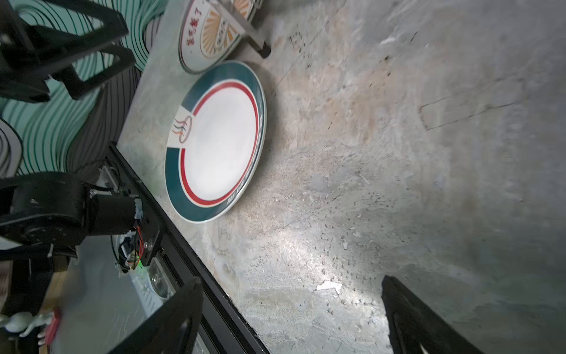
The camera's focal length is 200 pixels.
(1) the move, not forward, that aims the claw at the plate at pixel (217, 133)?
[1] left 4.1 inches; up 0.3 inches [2] right 4.1 inches; up 0.3 inches
Solution: [1]
(2) How far does the hand need to go straight ahead to be even with the plate at pixel (217, 133)?
[1] 8.9 inches [2] 17.3 inches [3] 4.5 inches
Solution: [1]
